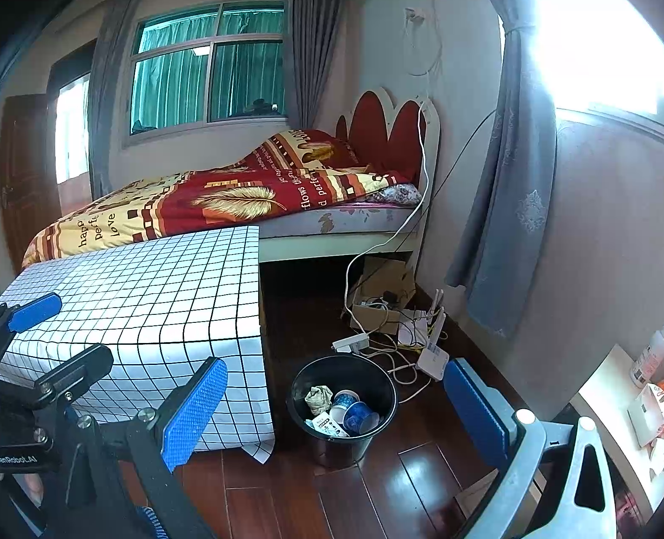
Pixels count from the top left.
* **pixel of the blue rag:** Not in the image.
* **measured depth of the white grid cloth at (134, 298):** 435 mm.
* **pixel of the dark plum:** Not found.
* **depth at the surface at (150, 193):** 1022 mm.
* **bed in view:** True.
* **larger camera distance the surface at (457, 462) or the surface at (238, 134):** The surface at (238, 134).
